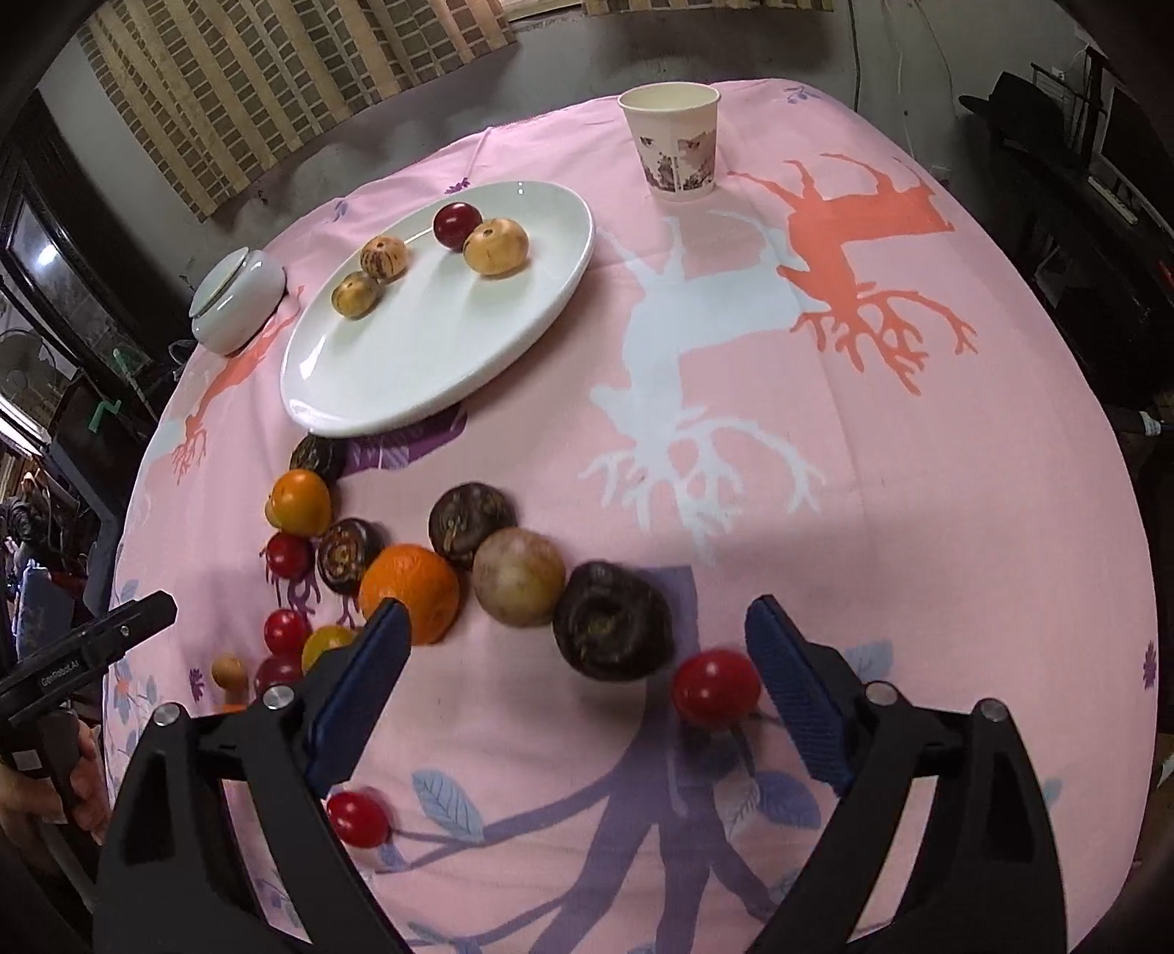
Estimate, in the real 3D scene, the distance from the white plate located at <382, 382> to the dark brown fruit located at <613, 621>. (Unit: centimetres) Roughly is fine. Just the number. 23
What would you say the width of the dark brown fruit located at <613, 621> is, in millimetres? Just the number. 50
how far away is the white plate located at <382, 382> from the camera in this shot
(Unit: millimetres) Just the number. 285
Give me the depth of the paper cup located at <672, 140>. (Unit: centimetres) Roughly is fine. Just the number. 24
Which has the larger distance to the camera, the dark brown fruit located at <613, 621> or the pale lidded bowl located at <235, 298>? pale lidded bowl
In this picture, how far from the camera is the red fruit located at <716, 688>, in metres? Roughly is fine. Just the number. 0.14
